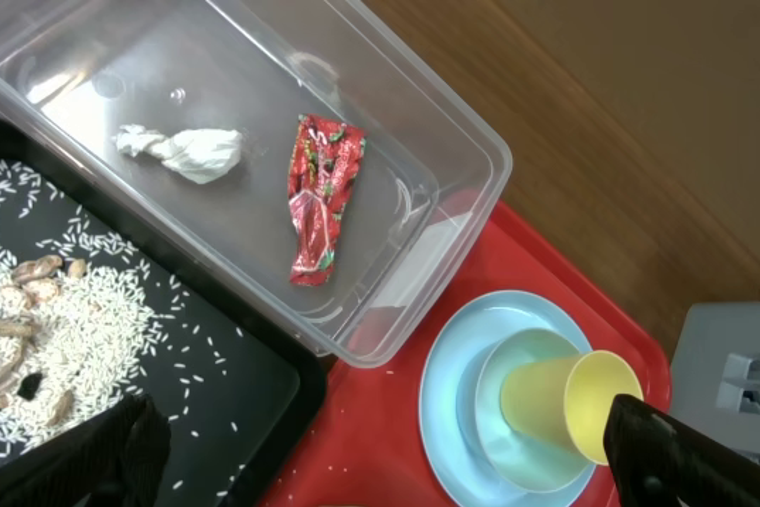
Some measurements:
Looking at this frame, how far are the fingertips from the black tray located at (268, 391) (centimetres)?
24.7 centimeters
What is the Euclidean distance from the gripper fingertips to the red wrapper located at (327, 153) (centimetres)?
29.0 centimeters
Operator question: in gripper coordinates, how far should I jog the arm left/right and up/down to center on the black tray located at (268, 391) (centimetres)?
Left 8.3 centimeters and down 15.3 centimeters
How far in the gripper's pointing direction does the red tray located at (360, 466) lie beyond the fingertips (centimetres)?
16.1 centimeters
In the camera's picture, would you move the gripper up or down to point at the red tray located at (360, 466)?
Down
